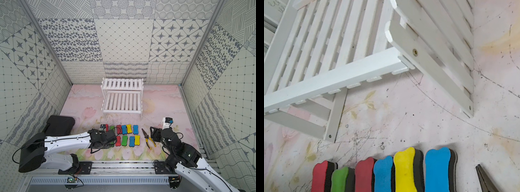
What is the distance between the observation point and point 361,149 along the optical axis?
0.436 m

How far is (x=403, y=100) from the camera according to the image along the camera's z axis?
41.6 centimetres

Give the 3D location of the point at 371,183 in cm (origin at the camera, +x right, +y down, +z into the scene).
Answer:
(-2.6, 11.9, 36.2)

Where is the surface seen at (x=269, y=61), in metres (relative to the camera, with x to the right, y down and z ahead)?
(-0.175, -0.047, 0.428)

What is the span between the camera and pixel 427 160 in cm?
31.0

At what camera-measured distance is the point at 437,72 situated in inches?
9.65

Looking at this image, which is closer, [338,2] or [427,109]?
[427,109]

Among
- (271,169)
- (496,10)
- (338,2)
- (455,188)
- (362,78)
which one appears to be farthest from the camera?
(271,169)

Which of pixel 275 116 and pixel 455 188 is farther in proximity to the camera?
pixel 275 116

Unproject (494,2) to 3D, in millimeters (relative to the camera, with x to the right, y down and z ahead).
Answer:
(165, -143, 368)

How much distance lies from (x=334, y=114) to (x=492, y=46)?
319 millimetres

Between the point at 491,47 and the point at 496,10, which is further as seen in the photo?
the point at 496,10

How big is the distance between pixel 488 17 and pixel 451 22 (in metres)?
0.092

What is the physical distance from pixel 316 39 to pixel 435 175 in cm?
25.3

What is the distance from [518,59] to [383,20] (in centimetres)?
17.9

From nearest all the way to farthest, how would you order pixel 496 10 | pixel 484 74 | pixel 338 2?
pixel 484 74, pixel 496 10, pixel 338 2

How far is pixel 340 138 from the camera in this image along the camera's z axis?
488 mm

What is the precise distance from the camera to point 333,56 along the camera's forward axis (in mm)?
333

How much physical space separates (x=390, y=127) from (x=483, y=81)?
17.0 centimetres

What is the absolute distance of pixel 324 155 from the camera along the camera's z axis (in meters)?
0.498

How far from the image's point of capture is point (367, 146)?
429 mm

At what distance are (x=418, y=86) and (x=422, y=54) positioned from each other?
17.8 centimetres

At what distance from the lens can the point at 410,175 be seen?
1.047 feet
